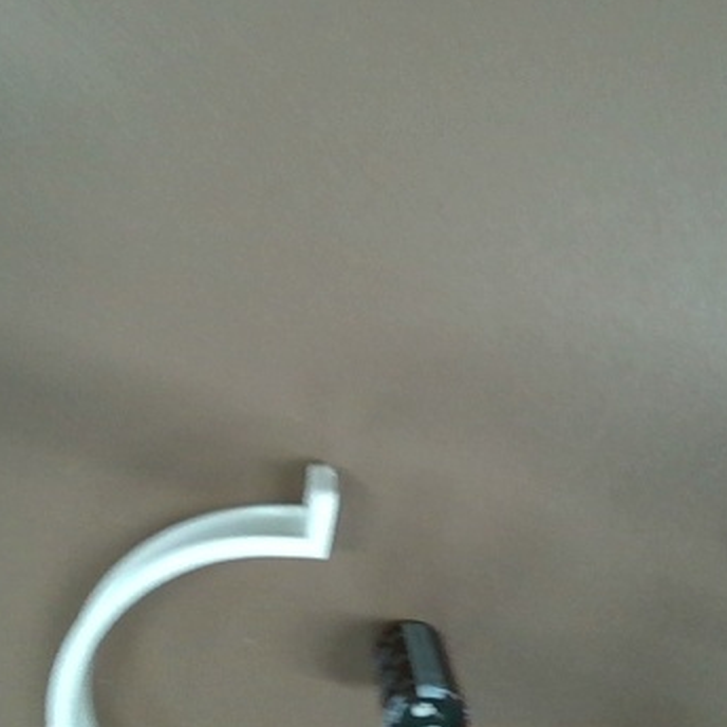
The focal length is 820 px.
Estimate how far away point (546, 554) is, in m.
0.311
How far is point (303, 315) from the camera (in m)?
0.278
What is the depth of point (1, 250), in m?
0.266
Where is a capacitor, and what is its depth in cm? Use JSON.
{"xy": [425, 719], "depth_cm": 27.7}
